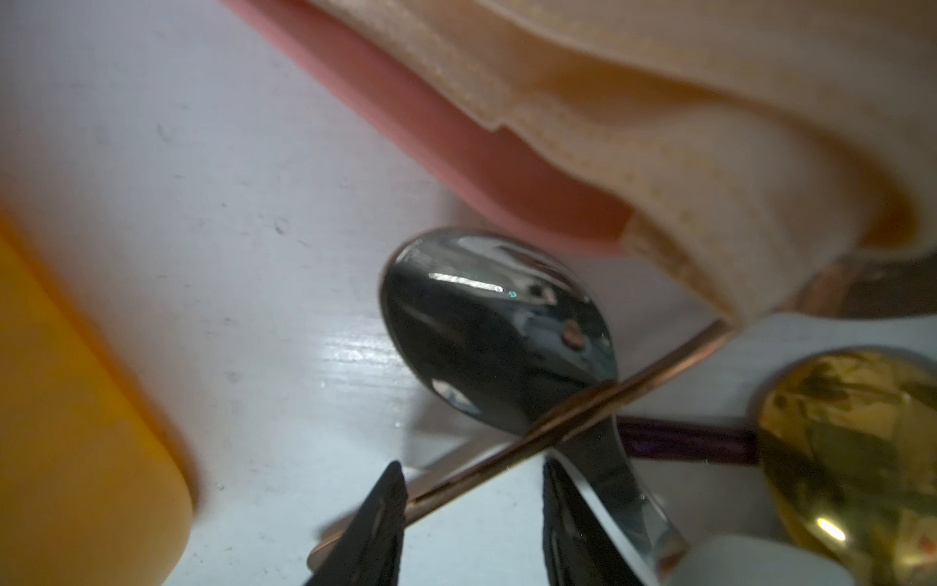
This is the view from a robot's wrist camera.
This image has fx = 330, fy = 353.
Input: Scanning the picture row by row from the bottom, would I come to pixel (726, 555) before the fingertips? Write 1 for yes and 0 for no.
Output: 1
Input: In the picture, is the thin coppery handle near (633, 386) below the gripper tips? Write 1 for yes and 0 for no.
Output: 0
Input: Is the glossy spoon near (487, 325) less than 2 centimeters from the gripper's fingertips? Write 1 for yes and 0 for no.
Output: 0
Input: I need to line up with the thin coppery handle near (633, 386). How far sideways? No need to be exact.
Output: 4 centimeters to the right
